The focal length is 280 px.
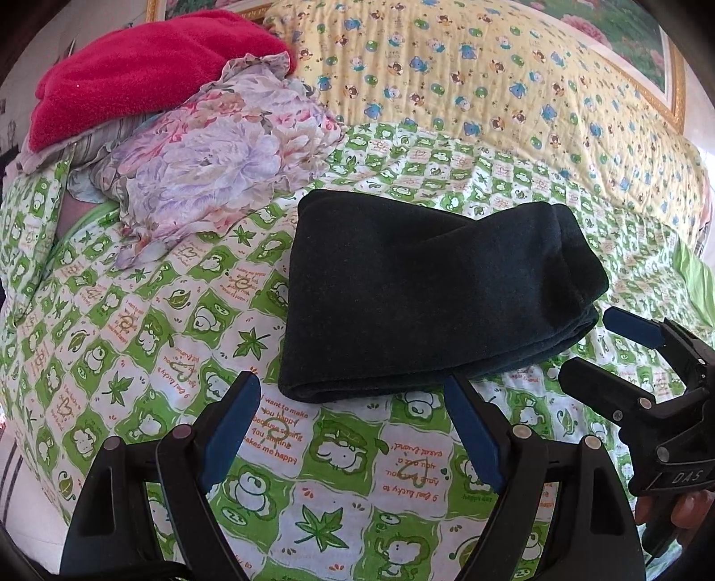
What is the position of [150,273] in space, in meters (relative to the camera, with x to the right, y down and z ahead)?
(-0.194, -0.026, 0.215)

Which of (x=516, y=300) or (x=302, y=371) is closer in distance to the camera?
(x=302, y=371)

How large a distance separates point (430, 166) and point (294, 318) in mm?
400

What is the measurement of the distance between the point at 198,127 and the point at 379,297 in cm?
36.1

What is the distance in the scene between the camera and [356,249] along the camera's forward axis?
0.171 meters

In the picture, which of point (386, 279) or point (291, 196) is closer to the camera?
point (386, 279)

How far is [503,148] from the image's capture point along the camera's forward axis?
43.8 centimetres

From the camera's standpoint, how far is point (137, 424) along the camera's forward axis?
0.389 feet

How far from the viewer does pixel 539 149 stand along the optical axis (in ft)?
1.327

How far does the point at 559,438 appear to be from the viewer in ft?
0.435

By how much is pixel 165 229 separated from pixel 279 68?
39.5 cm

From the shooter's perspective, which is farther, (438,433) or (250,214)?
(250,214)

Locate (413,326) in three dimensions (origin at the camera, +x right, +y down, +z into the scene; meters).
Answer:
(0.032, 0.014, 0.140)

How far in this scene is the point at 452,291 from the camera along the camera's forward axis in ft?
0.497

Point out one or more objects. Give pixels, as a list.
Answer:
- gold-framed flower painting (662,58)

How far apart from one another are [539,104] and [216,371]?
65.7cm

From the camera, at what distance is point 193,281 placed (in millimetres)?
211

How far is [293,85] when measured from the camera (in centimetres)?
39.9
